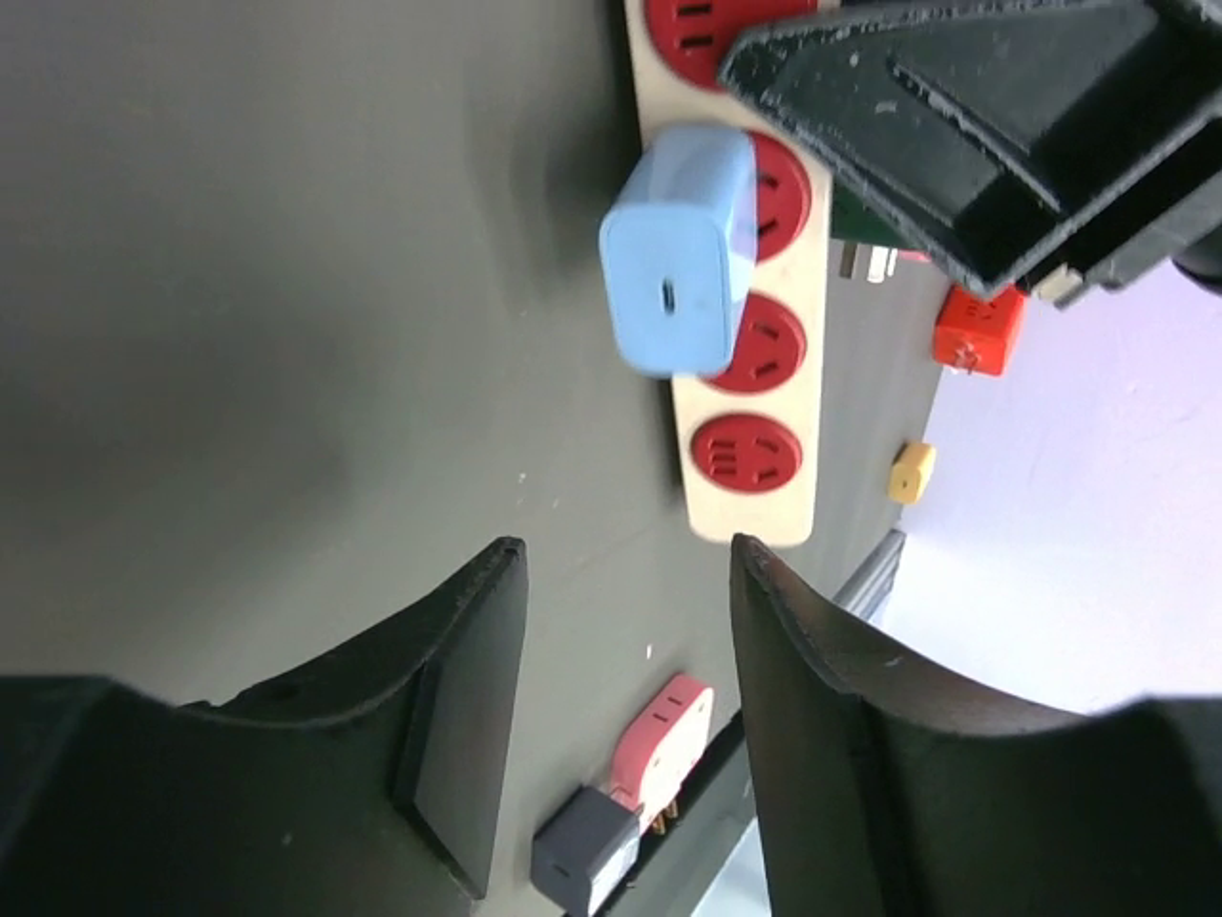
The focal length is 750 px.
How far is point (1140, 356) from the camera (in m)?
0.690
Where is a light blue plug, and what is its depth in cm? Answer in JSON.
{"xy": [678, 260], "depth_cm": 15.3}
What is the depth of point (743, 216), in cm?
16.3
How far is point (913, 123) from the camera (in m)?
0.160
